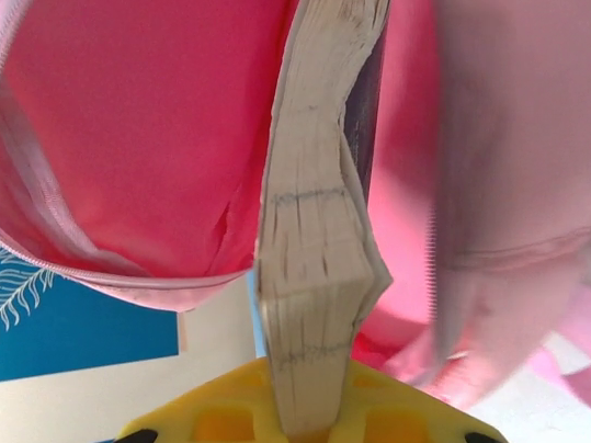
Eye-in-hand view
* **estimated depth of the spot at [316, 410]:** 7cm.
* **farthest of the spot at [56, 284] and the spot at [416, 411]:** The spot at [56, 284].
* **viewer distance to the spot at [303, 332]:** 6cm.
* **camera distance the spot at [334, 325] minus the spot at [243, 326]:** -75cm.
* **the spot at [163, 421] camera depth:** 7cm.
